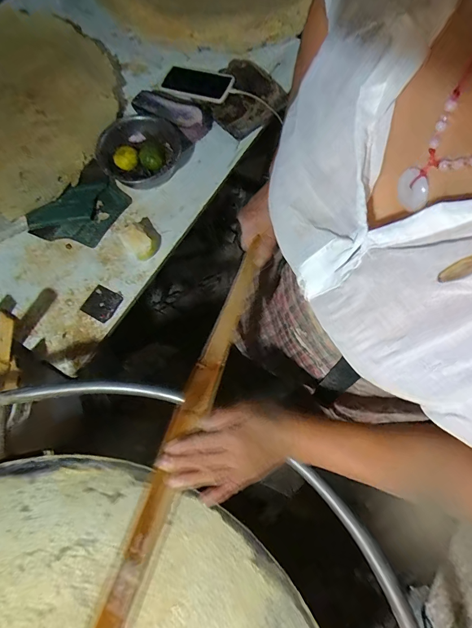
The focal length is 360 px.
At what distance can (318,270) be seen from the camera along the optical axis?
267 mm

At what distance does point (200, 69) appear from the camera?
0.88 m

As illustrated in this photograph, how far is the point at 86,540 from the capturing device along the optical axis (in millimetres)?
404

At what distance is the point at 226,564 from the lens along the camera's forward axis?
39.5cm

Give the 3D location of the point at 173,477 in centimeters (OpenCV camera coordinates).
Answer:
(-7.1, 18.5, 41.0)

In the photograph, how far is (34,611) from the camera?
0.38 metres

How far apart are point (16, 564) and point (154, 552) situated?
0.15m

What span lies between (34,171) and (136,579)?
76.4 cm

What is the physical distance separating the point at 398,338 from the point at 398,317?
0.01 metres

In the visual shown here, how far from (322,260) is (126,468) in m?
0.34

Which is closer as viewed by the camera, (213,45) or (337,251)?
(337,251)

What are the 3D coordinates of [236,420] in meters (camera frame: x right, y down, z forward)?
(0.001, 0.122, 0.412)

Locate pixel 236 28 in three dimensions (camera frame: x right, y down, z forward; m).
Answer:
(0.001, -0.645, 0.817)

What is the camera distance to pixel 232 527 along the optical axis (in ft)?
1.34

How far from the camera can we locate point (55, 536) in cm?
40.5

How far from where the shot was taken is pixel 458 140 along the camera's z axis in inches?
7.13

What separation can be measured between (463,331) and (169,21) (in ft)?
3.61

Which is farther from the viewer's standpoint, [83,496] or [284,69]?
[284,69]

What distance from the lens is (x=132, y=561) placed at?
38.5cm

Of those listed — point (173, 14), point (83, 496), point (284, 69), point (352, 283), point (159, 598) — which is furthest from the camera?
point (173, 14)

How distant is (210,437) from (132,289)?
1.231 ft

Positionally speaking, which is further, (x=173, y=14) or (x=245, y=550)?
(x=173, y=14)

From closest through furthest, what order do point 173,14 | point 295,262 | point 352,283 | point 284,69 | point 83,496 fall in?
1. point 352,283
2. point 295,262
3. point 83,496
4. point 284,69
5. point 173,14
